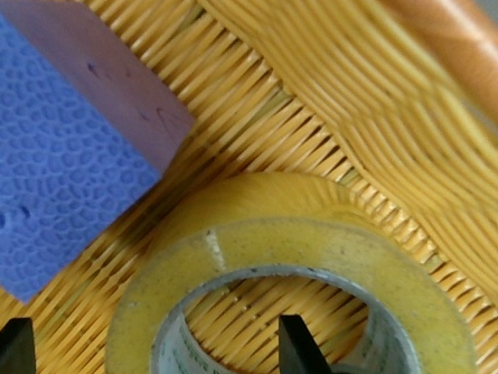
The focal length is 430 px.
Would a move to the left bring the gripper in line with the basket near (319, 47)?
No
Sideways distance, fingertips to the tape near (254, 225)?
Right by 29 millimeters
